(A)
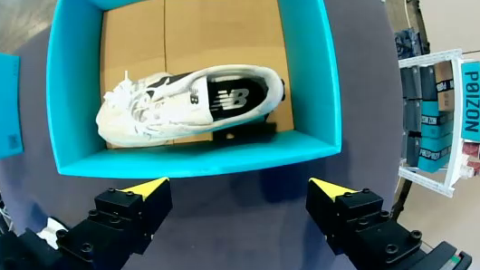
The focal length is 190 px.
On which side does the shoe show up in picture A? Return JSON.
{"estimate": "left"}
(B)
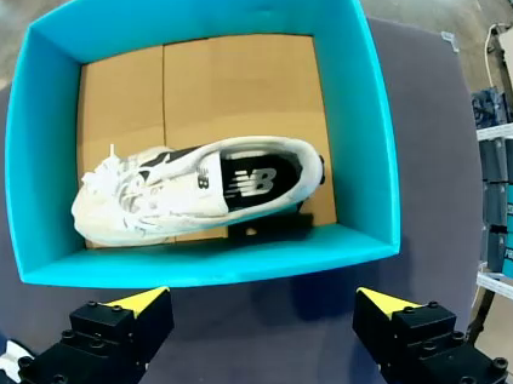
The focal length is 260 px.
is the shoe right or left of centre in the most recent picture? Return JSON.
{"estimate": "left"}
